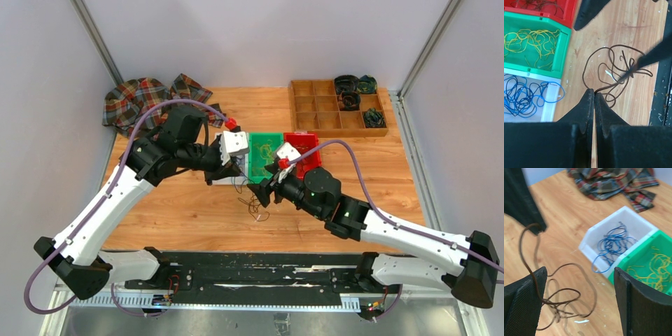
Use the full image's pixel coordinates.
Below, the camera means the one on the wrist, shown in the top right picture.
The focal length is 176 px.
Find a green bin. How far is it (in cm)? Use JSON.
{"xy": [517, 68], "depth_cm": 36.1}
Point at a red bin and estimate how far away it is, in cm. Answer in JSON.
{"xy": [530, 12], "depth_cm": 37.3}
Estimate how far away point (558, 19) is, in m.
0.388
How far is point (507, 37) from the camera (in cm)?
44.5
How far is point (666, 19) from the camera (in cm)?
43.7
